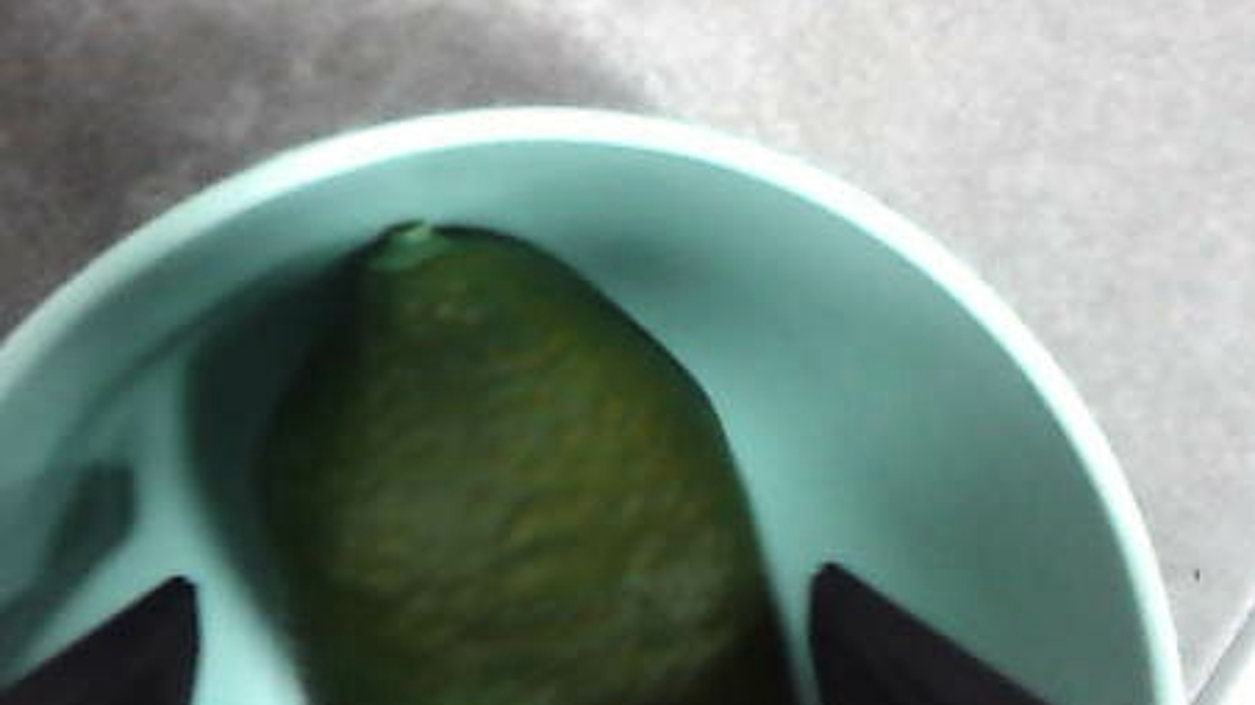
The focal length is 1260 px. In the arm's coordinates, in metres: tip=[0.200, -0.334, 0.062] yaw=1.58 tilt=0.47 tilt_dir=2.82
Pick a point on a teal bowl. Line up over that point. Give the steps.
Teal bowl: pixel (948, 387)
Where the gripper would land: (519, 607)
Gap right in the picture ≈ 0.043 m
Gap up in the picture ≈ 0.021 m
Picture right, in the arm's axes = (cos(yaw), sin(yaw)) = (cos(1.58), sin(1.58)) = (-0.009, 1.000)
Picture up, in the arm's axes = (-sin(yaw), cos(yaw)) = (-1.000, -0.009)
Move = gap right · picture right + gap up · picture up = 0.043 · (-0.009, 1.000) + 0.021 · (-1.000, -0.009) = (-0.021, 0.043) m
Target = tip + move = (0.200, -0.334) + (-0.021, 0.043) = (0.179, -0.291) m
Distance to move = √((-0.021)² + 0.043²) = 0.048 m
Lined up to begin with (within 0.02 m)? 0.048 ≥ 0.02, so no
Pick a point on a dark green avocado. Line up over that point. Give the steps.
Dark green avocado: pixel (531, 578)
Where the gripper would land: (519, 607)
Gap right in the picture ≈ -0.001 m
Gap up in the picture ≈ 0.004 m
Picture right, in the arm's axes = (cos(yaw), sin(yaw)) = (cos(1.58), sin(1.58)) = (-0.009, 1.000)
Picture up, in the arm's axes = (-sin(yaw), cos(yaw)) = (-1.000, -0.009)
Move = gap right · picture right + gap up · picture up = -0.001 · (-0.009, 1.000) + 0.004 · (-1.000, -0.009) = (-0.004, -0.001) m
Target = tip + move = (0.200, -0.334) + (-0.004, -0.001) = (0.196, -0.335) m
Distance to move = √((-0.004)² + (-0.001)²) = 0.004 m
Lined up to begin with (within 0.02 m)? 0.004 < 0.02, so yes
